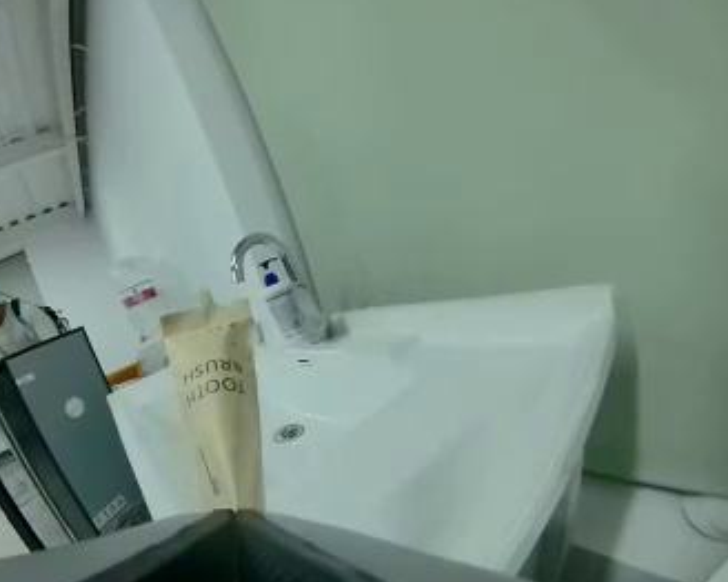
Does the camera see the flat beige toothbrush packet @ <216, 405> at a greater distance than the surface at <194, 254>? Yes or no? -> no
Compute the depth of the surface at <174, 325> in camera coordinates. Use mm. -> approximately 105 mm
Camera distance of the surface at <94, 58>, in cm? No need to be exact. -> approximately 130 cm
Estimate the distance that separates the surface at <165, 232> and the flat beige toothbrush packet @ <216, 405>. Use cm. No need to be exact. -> approximately 157 cm
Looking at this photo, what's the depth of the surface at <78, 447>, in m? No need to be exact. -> approximately 0.84 m
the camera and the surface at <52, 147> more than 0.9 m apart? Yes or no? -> yes
